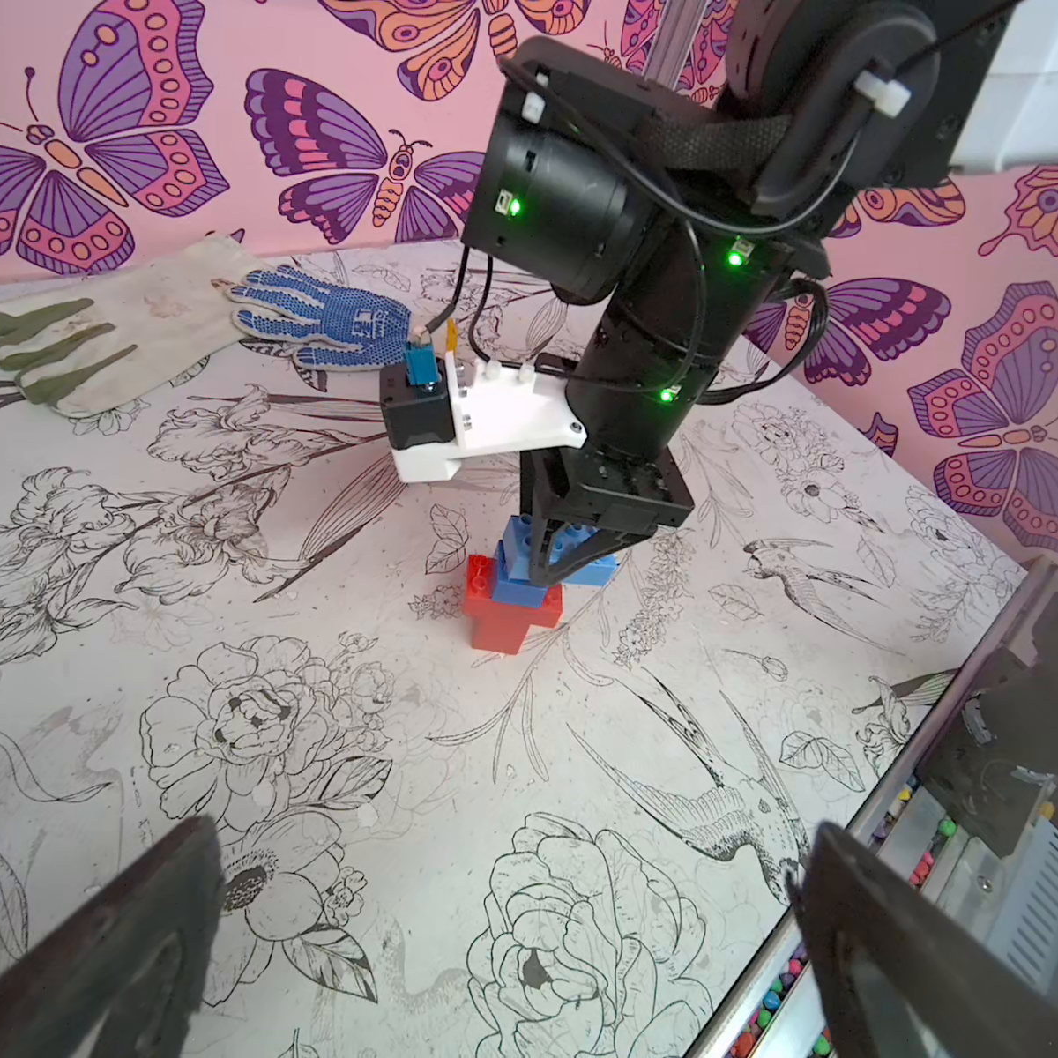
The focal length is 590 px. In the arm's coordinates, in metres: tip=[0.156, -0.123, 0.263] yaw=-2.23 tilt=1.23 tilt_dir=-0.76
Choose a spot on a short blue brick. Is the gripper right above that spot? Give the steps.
Short blue brick: pixel (513, 588)
Spot straight below the gripper: (376, 1022)
Error right in the picture ≈ 0.047 m
Error up in the picture ≈ 0.189 m
Picture right, in the arm's axes = (cos(yaw), sin(yaw)) = (cos(-2.23), sin(-2.23)) = (-0.612, -0.790)
Picture up, in the arm's axes = (-sin(yaw), cos(yaw)) = (0.790, -0.612)
Move = error right × picture right + error up × picture up = 0.047 × (-0.612, -0.790) + 0.189 × (0.790, -0.612) = (0.121, -0.153) m
New position = tip + move = (0.156, -0.123) + (0.121, -0.153) = (0.277, -0.276) m
Distance to move = √(0.121² + (-0.153)²) = 0.195 m
Lined up (within 0.02 m)? 0.195 ≥ 0.02, so no
